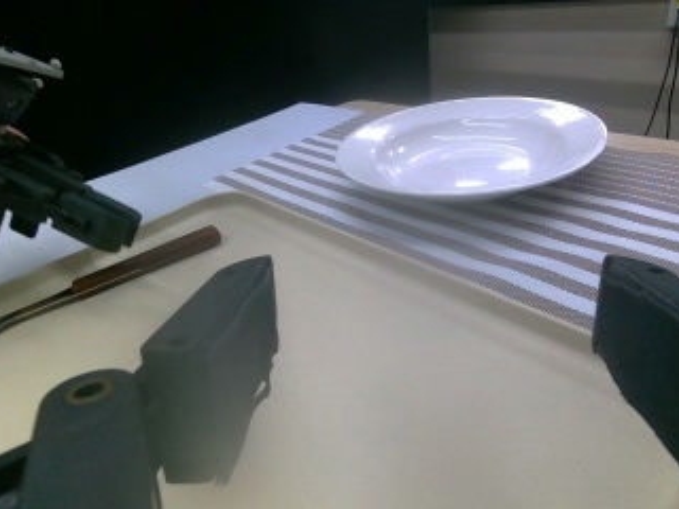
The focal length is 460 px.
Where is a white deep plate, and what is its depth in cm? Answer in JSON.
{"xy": [467, 149], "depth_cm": 42.1}
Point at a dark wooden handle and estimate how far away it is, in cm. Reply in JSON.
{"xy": [202, 238], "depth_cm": 33.2}
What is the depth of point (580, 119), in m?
0.372
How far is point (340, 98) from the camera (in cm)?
113.1
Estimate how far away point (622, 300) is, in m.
0.085
